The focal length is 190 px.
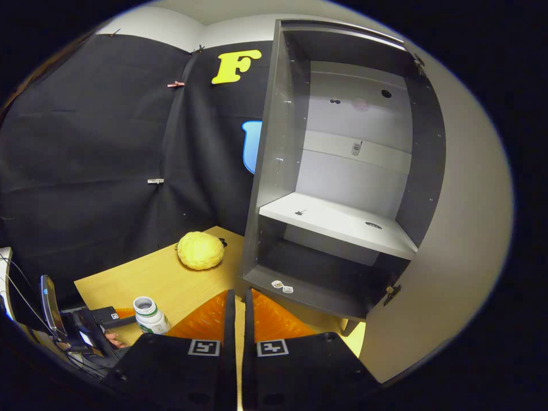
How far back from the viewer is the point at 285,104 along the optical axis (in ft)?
1.153

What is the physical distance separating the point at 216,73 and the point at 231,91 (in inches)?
8.40

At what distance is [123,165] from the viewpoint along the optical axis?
26.39 inches

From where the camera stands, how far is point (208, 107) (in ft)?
2.712

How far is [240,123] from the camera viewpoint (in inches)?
31.11

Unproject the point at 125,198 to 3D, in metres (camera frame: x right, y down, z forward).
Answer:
(-0.768, -0.046, 0.729)

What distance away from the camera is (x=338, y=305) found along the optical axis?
337mm

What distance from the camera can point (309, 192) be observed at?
1.872ft

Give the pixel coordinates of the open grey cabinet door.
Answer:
[456, 240]

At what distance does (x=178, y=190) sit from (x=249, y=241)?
796 mm

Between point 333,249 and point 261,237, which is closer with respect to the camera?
point 261,237

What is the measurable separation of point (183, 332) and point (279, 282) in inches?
14.09

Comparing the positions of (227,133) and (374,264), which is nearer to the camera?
(374,264)

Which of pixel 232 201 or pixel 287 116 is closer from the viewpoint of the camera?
pixel 287 116

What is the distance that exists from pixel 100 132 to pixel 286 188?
94.4 centimetres

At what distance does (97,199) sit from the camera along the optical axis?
1.998ft

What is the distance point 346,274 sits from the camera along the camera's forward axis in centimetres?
46.3

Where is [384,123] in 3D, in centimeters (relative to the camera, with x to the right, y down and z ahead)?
(36.2, -28.8, 44.5)
